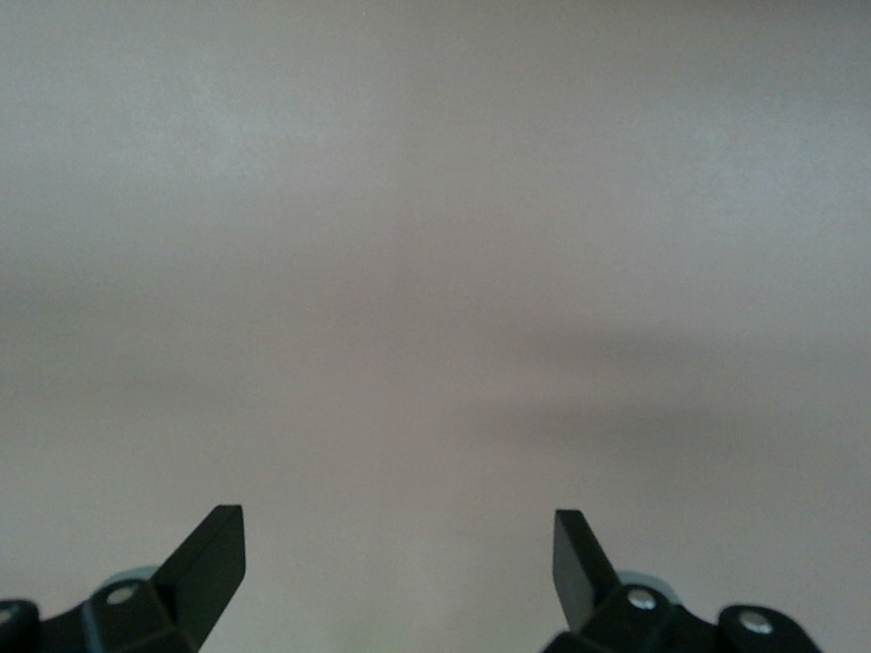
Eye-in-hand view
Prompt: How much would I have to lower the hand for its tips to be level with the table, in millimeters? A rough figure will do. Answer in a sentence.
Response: I'd estimate 382 mm.

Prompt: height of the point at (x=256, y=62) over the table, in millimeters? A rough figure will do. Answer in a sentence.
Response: Its height is 0 mm.

